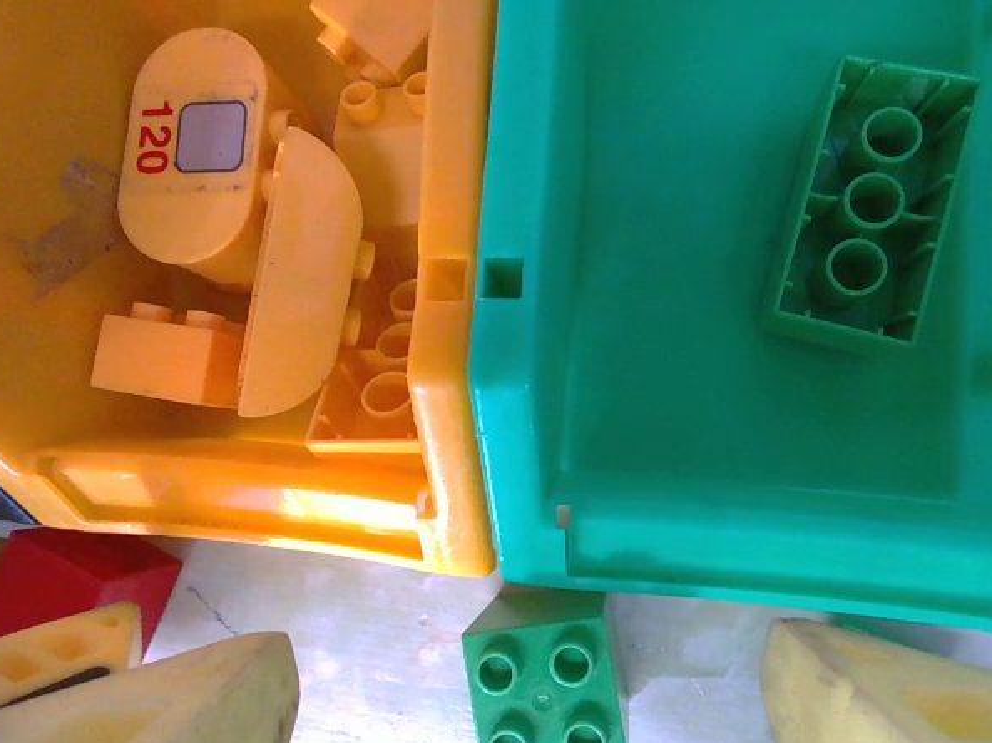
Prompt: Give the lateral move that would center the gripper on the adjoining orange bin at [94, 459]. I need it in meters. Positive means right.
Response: -0.101

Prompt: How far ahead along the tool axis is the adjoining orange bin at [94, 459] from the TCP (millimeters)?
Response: 63

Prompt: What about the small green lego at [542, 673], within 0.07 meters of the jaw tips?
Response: Yes

